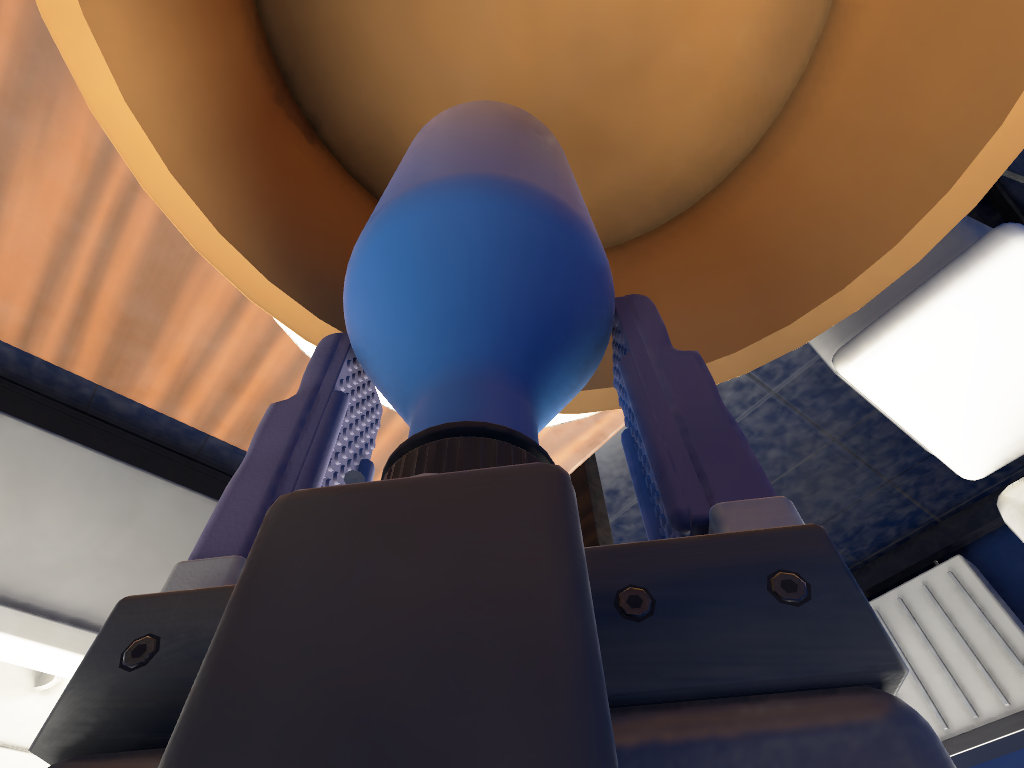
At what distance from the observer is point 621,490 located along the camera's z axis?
70.80 inches

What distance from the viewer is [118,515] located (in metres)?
1.324

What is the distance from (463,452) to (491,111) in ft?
0.498

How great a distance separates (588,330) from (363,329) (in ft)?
0.165

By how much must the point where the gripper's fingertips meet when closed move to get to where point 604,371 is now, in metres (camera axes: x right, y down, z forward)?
(0.049, 0.002, 0.104)

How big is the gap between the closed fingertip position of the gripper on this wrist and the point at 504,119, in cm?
8.3

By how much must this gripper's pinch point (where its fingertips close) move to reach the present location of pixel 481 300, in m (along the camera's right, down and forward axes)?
(0.000, -0.009, -0.049)

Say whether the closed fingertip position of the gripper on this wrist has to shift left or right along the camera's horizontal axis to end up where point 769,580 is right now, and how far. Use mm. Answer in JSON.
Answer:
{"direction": "right", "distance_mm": 36}

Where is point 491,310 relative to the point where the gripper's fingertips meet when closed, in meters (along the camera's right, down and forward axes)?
(0.002, -0.007, -0.049)

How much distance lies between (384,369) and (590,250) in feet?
0.176

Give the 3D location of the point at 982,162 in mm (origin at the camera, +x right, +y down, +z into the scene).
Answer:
(164, -77, 196)

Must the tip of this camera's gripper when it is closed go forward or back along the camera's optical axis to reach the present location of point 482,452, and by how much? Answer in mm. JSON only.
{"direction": "back", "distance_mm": 77}

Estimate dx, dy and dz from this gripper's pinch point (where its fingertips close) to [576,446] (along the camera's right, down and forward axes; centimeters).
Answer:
(7.4, 7.3, 43.4)

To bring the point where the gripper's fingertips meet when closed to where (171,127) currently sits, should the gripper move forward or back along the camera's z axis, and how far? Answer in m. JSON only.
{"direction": "forward", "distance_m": 0.042}

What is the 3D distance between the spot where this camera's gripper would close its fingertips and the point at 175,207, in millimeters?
129

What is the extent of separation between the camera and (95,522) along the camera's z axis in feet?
4.209

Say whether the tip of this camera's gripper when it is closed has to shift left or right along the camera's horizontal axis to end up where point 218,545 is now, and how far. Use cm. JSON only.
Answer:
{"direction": "left", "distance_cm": 4.3}

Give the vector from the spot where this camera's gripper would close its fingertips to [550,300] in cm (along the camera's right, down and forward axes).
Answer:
(1.4, -1.0, -4.2)

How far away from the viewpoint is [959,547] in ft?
6.183

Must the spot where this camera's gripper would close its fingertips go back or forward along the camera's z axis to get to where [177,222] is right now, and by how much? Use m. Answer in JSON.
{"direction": "forward", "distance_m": 0.040}
